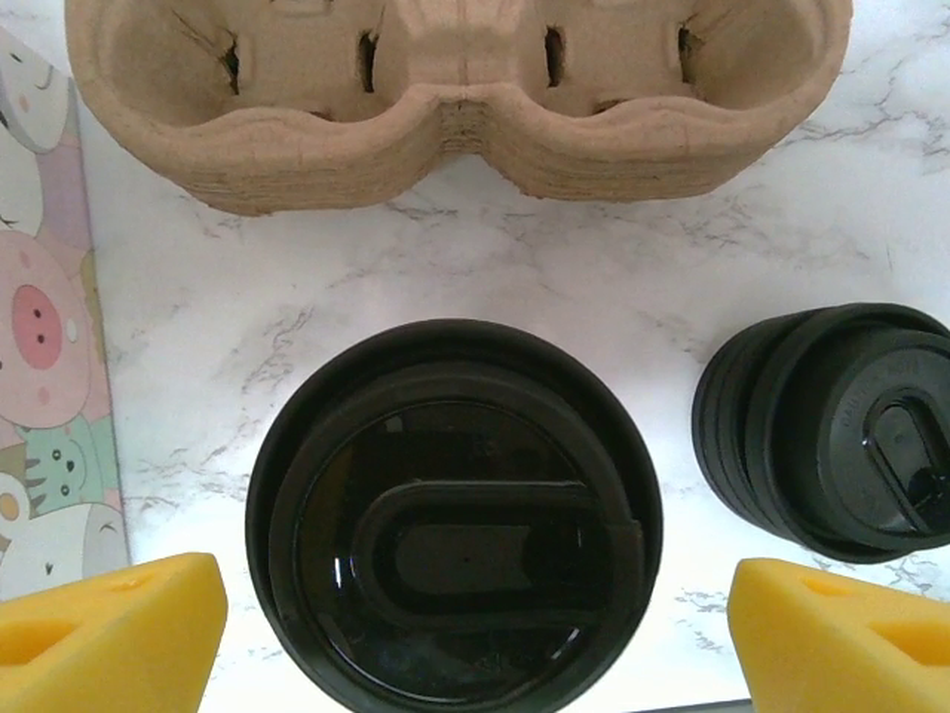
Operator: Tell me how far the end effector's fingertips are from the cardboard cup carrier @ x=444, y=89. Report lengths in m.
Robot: 0.127 metres
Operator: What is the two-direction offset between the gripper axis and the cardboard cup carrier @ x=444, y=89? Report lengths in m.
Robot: 0.010 metres to the left, 0.070 metres up
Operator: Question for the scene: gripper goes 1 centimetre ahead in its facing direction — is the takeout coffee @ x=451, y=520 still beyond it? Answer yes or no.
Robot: Yes
